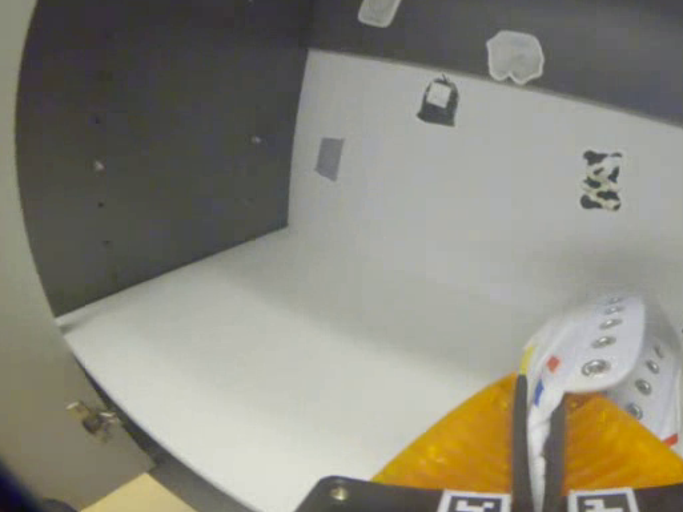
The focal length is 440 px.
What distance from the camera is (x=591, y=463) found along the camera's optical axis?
80mm

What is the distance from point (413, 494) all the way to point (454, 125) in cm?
31.3

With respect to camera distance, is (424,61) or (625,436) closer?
(625,436)

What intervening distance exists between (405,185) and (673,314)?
0.877 ft

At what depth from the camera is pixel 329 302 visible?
1.198 feet

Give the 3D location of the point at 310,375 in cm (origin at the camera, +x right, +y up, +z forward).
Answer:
(-2.7, -9.0, 28.1)

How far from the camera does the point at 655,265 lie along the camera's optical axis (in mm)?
262

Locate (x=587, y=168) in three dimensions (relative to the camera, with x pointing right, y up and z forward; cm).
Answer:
(17.9, 7.3, 26.8)

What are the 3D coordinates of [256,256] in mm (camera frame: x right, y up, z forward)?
(-87, -2, 428)

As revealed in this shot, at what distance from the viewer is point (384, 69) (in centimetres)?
34.3

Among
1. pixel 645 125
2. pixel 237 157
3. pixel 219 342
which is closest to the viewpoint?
pixel 645 125

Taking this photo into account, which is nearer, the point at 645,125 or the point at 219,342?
the point at 645,125

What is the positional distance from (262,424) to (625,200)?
306 mm

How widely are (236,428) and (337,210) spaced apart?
0.270 m

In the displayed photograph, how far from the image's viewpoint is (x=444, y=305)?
366mm

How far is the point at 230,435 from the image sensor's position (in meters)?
0.225

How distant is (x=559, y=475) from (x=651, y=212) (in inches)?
10.46

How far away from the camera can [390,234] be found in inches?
15.95

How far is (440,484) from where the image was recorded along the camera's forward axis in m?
0.085

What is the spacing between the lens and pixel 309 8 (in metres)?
0.350

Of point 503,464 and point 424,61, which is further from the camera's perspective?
point 424,61

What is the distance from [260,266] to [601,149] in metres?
0.322

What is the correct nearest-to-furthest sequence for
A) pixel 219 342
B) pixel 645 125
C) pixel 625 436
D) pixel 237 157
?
1. pixel 625 436
2. pixel 645 125
3. pixel 219 342
4. pixel 237 157
